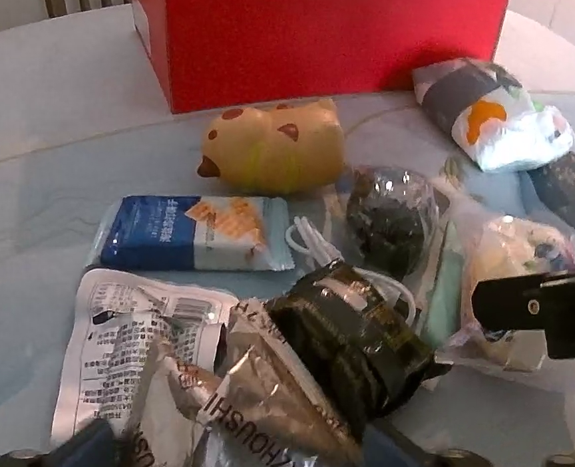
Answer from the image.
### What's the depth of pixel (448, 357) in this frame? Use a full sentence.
Pixel (448, 357) is at a depth of 0.200 m.

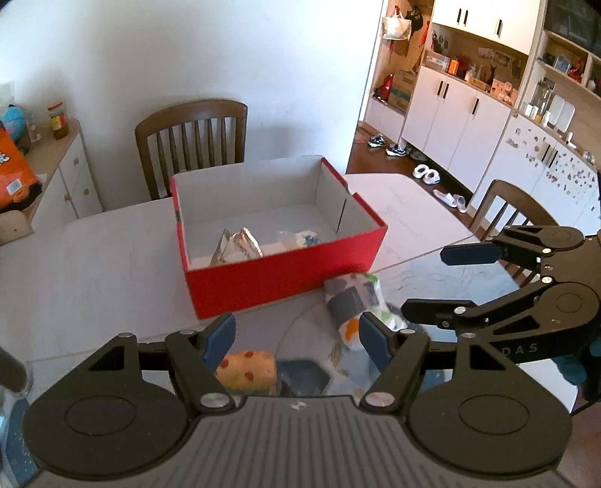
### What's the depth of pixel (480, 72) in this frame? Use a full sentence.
Pixel (480, 72) is at a depth of 1.687 m.

